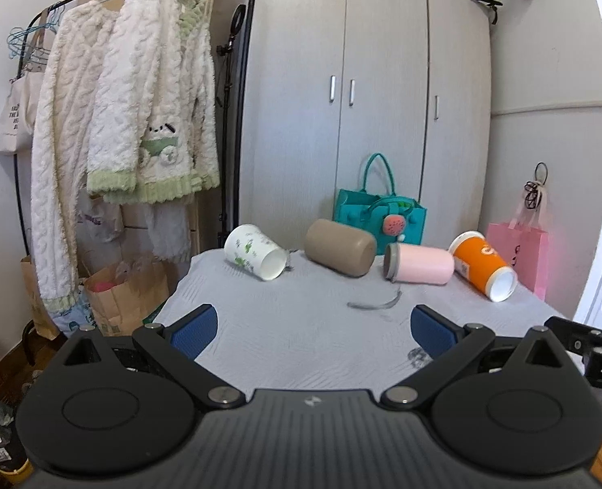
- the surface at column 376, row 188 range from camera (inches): 42.5
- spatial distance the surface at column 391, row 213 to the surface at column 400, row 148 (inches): 12.5
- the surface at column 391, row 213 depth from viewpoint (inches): 35.9
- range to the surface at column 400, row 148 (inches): 41.5
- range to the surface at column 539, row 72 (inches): 28.4
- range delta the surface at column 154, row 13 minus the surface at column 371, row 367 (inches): 8.2
